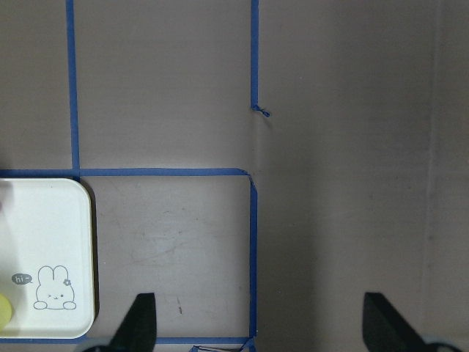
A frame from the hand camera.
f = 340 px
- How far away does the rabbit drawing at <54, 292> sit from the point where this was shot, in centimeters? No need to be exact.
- Around 47 cm.
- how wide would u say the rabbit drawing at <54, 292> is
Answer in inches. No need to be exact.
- 2 in or so.
